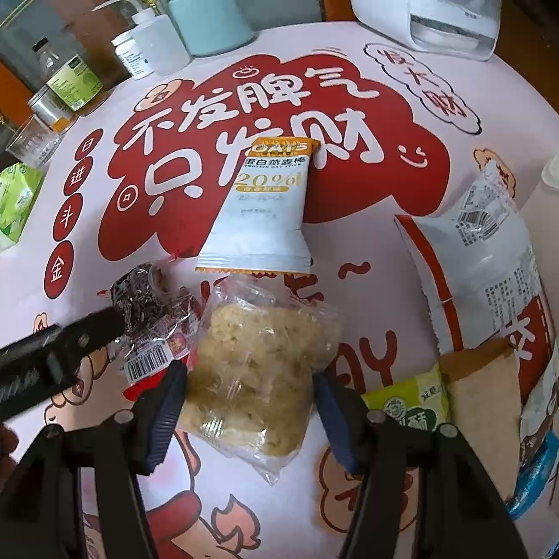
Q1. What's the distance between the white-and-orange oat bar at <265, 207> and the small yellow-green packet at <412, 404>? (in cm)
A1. Approx. 12.8 cm.

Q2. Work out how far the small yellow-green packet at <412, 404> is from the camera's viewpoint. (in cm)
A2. Approx. 10.6 cm.

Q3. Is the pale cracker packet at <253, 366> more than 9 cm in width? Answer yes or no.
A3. No.

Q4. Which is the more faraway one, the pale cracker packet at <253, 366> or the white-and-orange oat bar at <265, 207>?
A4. The white-and-orange oat bar.

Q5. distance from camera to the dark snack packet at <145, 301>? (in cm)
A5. Approx. 16.4 cm.

